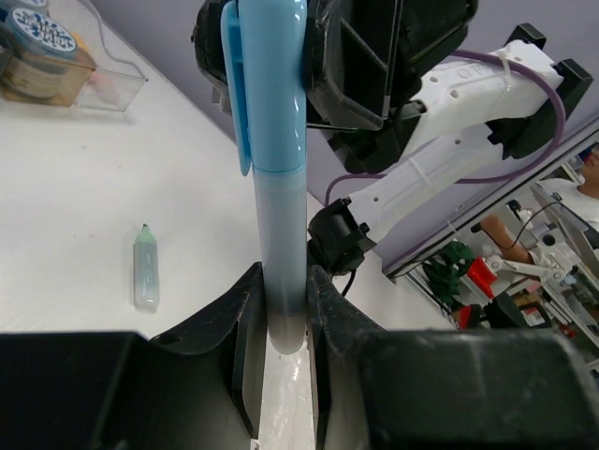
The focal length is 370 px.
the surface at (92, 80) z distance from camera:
43.9 cm
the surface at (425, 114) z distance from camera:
30.0 cm
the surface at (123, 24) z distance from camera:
69.5 cm
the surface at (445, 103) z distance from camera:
31.3 cm
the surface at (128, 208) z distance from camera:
42.1 cm
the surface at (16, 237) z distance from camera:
31.0 cm
